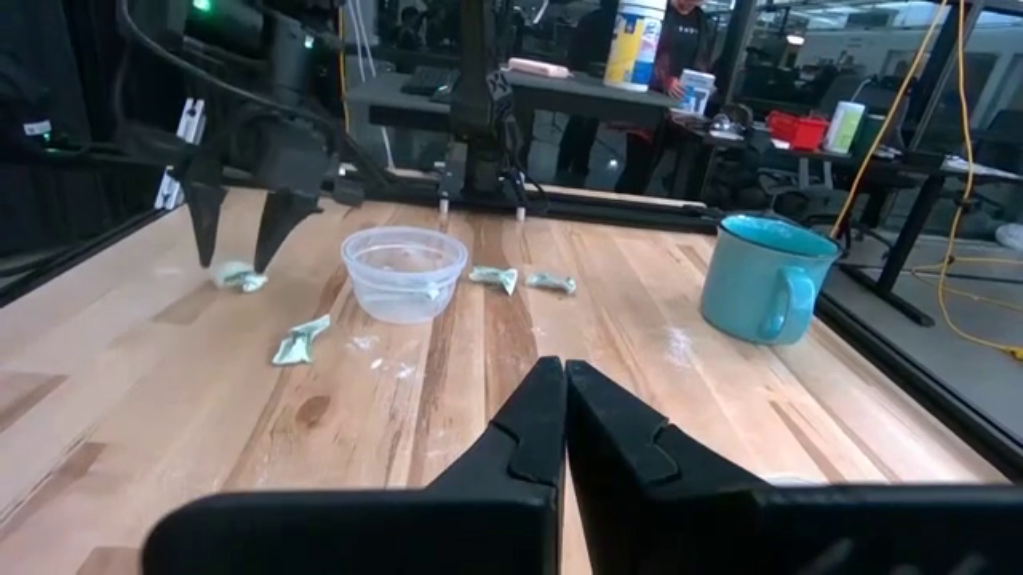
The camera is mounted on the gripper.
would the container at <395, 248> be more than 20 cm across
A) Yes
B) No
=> B
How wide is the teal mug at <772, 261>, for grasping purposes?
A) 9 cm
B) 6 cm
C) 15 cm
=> A
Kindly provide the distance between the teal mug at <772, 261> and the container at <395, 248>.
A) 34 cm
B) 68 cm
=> A
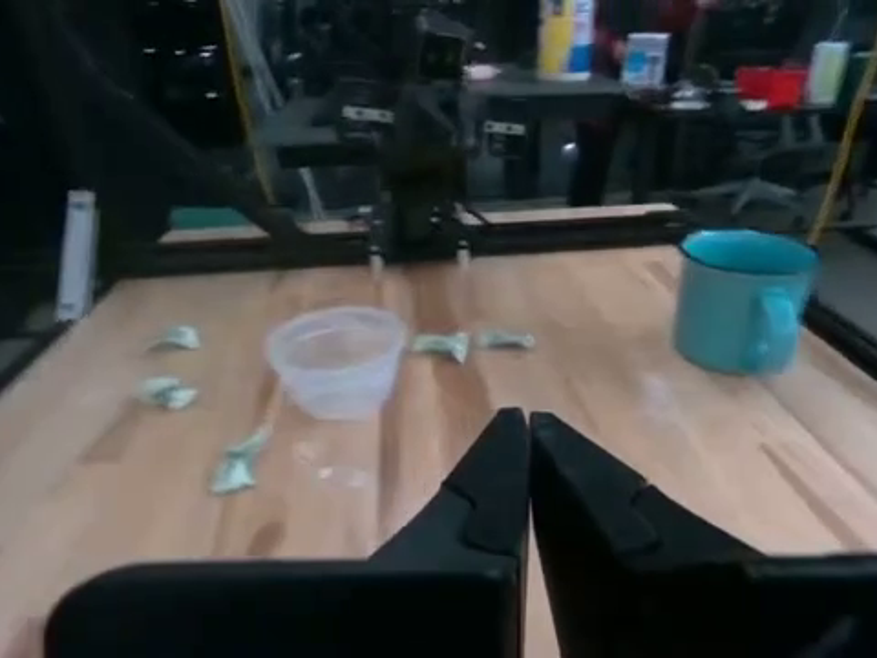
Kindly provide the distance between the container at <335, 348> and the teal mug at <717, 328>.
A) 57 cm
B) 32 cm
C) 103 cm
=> B
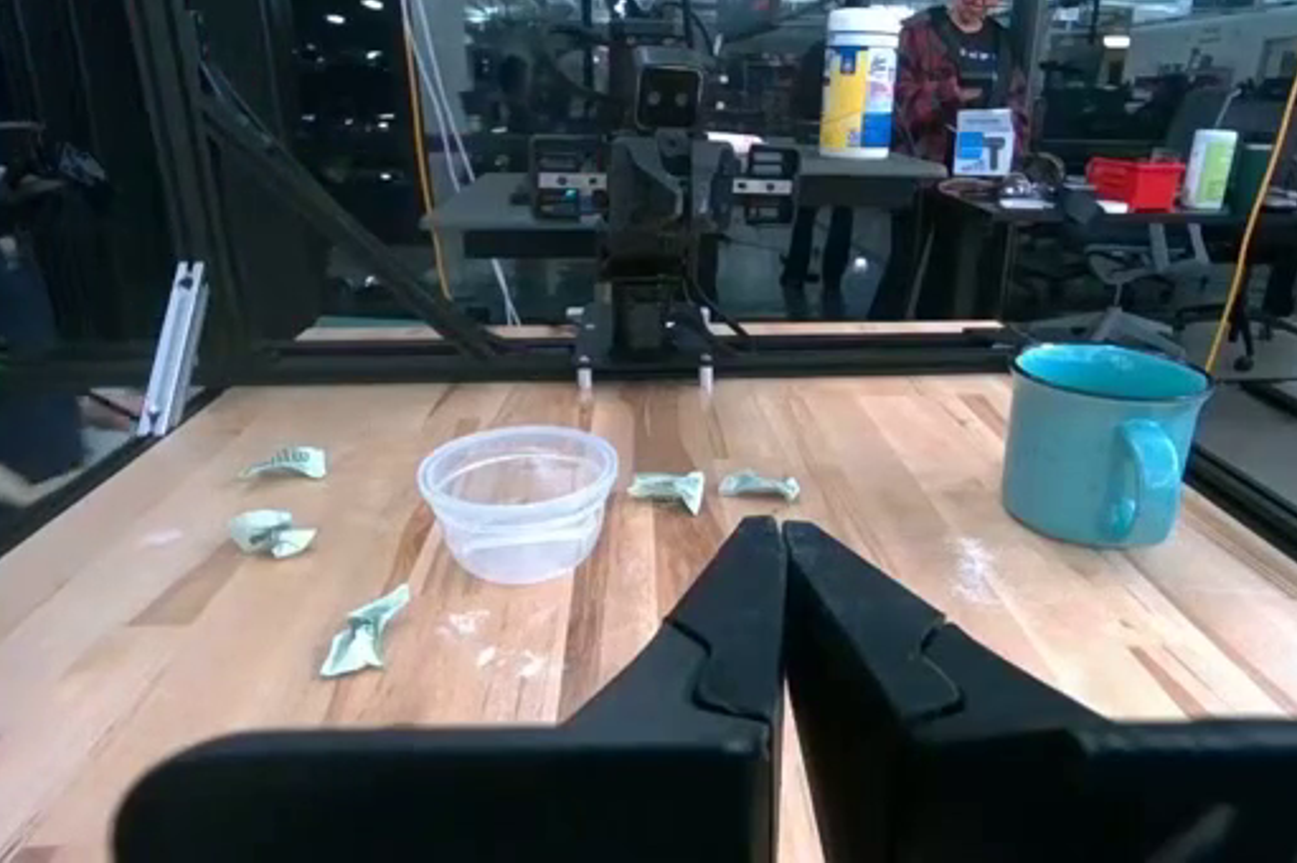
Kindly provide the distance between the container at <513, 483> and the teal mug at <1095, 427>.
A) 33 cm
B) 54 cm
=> A
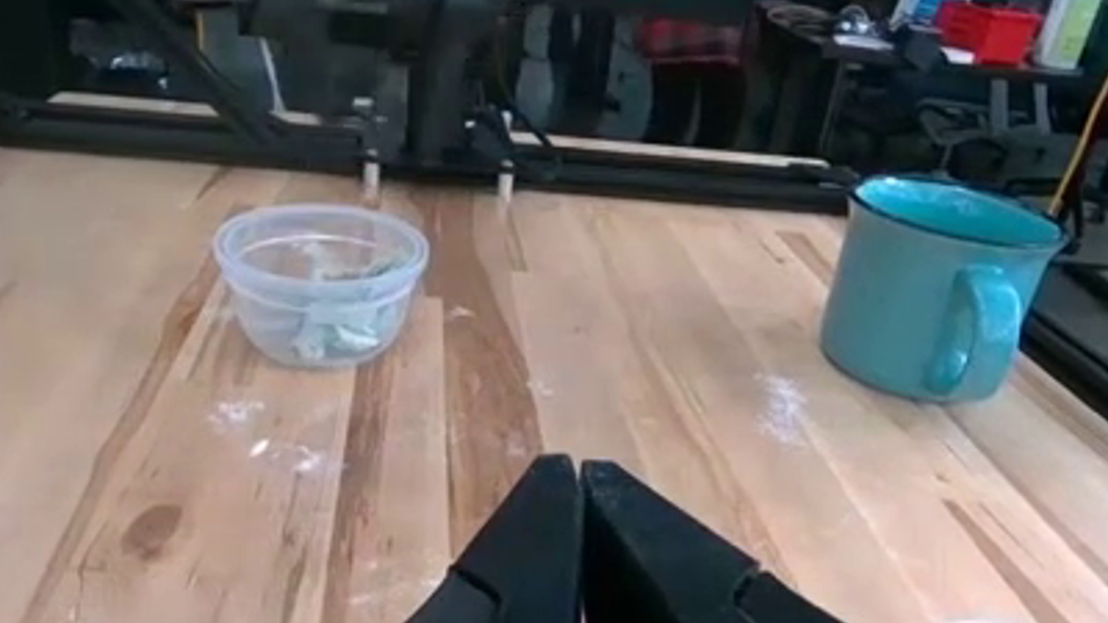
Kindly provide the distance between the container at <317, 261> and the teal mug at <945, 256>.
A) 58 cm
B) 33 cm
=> B
